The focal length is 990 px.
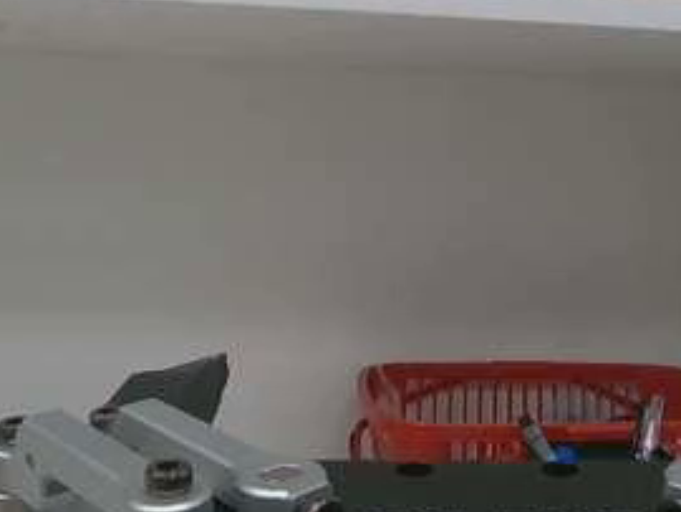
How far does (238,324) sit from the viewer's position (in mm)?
706

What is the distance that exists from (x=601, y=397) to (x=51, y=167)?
42.1 cm

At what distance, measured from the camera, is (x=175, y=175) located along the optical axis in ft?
2.27

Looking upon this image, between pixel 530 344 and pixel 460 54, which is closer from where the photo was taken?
pixel 460 54

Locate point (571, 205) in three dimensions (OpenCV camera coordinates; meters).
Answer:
(0.170, -0.037, 0.717)

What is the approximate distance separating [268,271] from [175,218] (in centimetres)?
7.4

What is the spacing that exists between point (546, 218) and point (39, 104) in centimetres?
36.5

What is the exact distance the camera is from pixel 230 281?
0.70 metres

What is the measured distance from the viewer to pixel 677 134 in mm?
718

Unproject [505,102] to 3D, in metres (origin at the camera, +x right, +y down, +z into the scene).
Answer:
(0.121, -0.112, 0.706)

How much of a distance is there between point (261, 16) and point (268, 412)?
32.1 centimetres

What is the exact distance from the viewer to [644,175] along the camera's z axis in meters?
0.72

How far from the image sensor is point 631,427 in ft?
1.55

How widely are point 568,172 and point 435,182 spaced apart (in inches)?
3.94

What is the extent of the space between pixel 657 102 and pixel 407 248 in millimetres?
217

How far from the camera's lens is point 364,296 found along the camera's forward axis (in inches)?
28.00

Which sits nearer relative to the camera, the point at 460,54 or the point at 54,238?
the point at 460,54

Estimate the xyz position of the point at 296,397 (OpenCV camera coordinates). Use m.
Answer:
(-0.030, 0.098, 0.713)

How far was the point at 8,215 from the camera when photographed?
68.7 cm

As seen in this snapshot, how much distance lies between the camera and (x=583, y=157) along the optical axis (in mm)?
715

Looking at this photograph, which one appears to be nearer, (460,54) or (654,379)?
(460,54)
